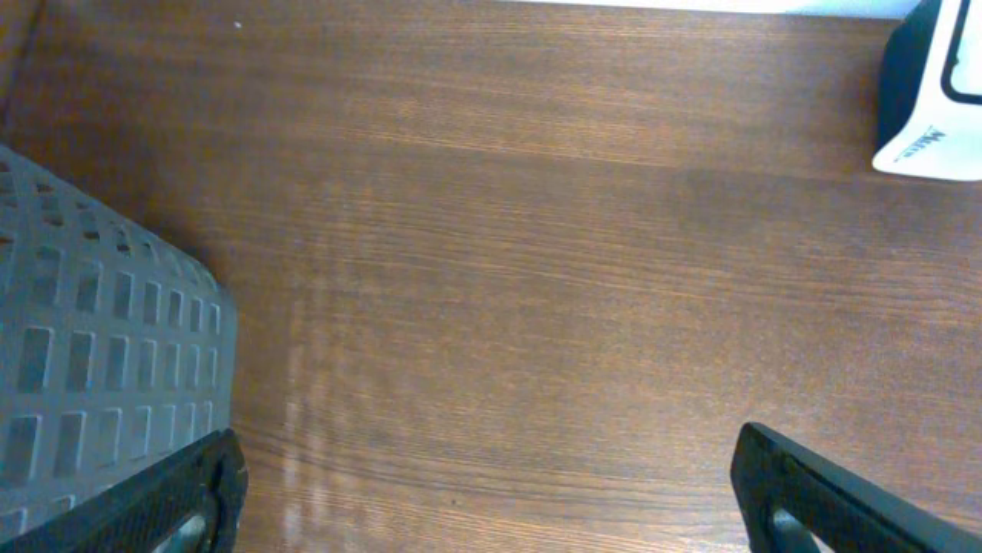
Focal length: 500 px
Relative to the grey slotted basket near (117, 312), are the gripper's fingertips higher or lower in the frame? Lower.
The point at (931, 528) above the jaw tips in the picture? No.
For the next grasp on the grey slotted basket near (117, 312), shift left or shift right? Left.
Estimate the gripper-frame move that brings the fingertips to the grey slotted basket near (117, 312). Left by 7.8 inches, down by 2.3 inches and forward by 6.0 inches.
